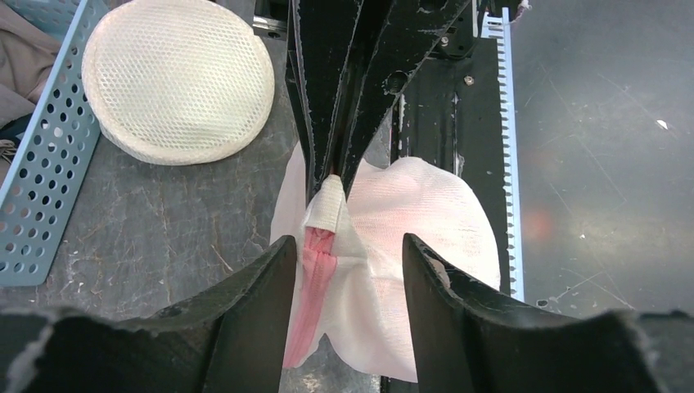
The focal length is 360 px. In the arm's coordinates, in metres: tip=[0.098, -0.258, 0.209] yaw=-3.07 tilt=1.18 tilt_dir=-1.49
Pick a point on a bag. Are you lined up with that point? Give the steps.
Bag: pixel (411, 198)
Going straight down, the gripper lands at: (348, 244)
Gap right in the image ≈ 0.038 m
Gap up in the image ≈ 0.036 m
Image right, in the arm's axes = (cos(yaw), sin(yaw)) = (cos(-3.07), sin(-3.07)) = (-0.997, -0.072)
Image up, in the arm's axes = (-sin(yaw), cos(yaw)) = (0.072, -0.997)
Move = gap right × image right + gap up × image up = 0.038 × (-0.997, -0.072) + 0.036 × (0.072, -0.997) = (-0.035, -0.039) m
Target = tip + move = (0.098, -0.258) + (-0.035, -0.039) = (0.063, -0.297) m
Length of the move = √((-0.035)² + (-0.039)²) = 0.052 m
Lined up (within 0.02 m)? 0.052 ≥ 0.02, so no
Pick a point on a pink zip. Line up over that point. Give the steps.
Pink zip: pixel (319, 262)
Going straight down, the gripper lands at: (348, 244)
Gap right in the image ≈ -0.012 m
Gap up in the image ≈ -0.009 m
Image right, in the arm's axes = (cos(yaw), sin(yaw)) = (cos(-3.07), sin(-3.07)) = (-0.997, -0.072)
Image up, in the arm's axes = (-sin(yaw), cos(yaw)) = (0.072, -0.997)
Move = gap right × image right + gap up × image up = -0.012 × (-0.997, -0.072) + (-0.009) × (0.072, -0.997) = (0.011, 0.010) m
Target = tip + move = (0.098, -0.258) + (0.011, 0.010) = (0.109, -0.248) m
Length of the move = √(0.011² + 0.010²) = 0.015 m
Lined up before moving (within 0.02 m)? 0.015 < 0.02, so yes
